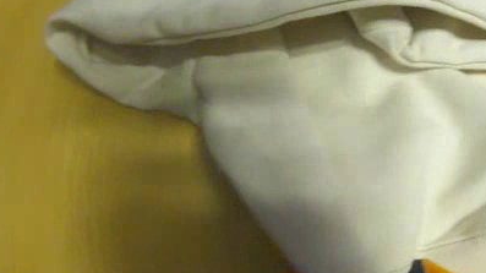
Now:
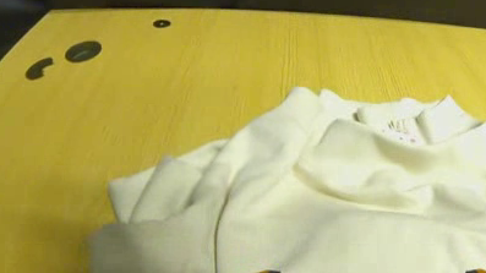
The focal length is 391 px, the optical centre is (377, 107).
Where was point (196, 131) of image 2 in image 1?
out of view
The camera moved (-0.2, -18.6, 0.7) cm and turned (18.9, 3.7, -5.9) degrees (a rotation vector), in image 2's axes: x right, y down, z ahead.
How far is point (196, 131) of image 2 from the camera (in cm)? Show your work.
Match in image 1: out of view, so can't triangulate
Depth by eye ≈ 38.6 cm
